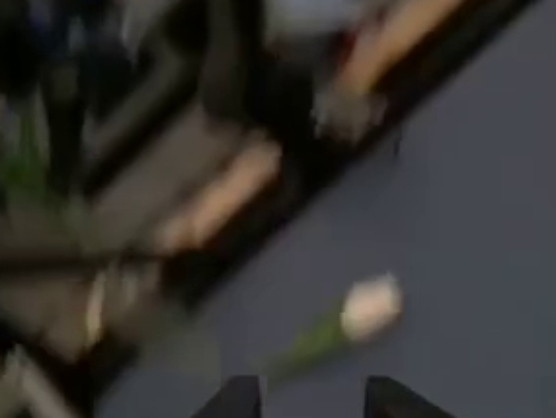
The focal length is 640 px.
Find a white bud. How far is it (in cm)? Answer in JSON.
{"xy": [375, 299], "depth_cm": 49.0}
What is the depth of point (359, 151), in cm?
64.3
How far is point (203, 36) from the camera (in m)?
0.966
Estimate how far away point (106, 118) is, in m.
1.048
